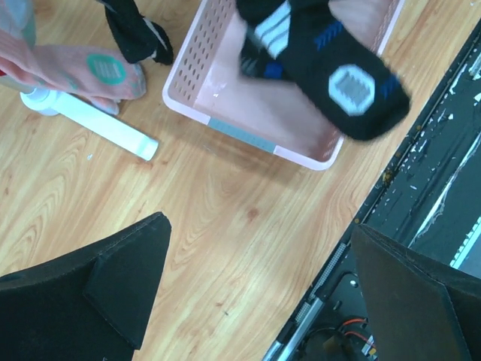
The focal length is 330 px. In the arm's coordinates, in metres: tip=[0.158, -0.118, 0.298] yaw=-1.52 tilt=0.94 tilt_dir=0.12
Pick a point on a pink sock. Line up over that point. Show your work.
Pink sock: pixel (89, 71)
Where the gripper would land: (280, 211)
Gap right in the image ≈ -0.230 m
Gap up in the image ≈ 0.165 m
Image right, in the arm's axes = (cos(yaw), sin(yaw)) = (cos(-1.52), sin(-1.52)) = (0.051, -0.999)
Image up, in the arm's axes = (-sin(yaw), cos(yaw)) = (0.999, 0.051)
Move = gap right × image right + gap up × image up = -0.230 × (0.051, -0.999) + 0.165 × (0.999, 0.051) = (0.153, 0.238) m
Goal = tip + move = (0.158, -0.118) + (0.153, 0.238) = (0.311, 0.120) m
Length of the move = √(0.153² + 0.238²) = 0.283 m
Lined up to begin with (within 0.02 m)? 0.283 ≥ 0.02, so no
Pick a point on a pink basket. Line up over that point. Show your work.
Pink basket: pixel (260, 110)
Where the gripper would land: (280, 211)
Gap right in the image ≈ -0.029 m
Gap up in the image ≈ 0.135 m
Image right, in the arm's axes = (cos(yaw), sin(yaw)) = (cos(-1.52), sin(-1.52)) = (0.051, -0.999)
Image up, in the arm's axes = (-sin(yaw), cos(yaw)) = (0.999, 0.051)
Move = gap right × image right + gap up × image up = -0.029 × (0.051, -0.999) + 0.135 × (0.999, 0.051) = (0.133, 0.036) m
Goal = tip + move = (0.158, -0.118) + (0.133, 0.036) = (0.291, -0.082) m
Length of the move = √(0.133² + 0.036²) = 0.138 m
Lined up to begin with (within 0.02 m)? 0.138 ≥ 0.02, so no
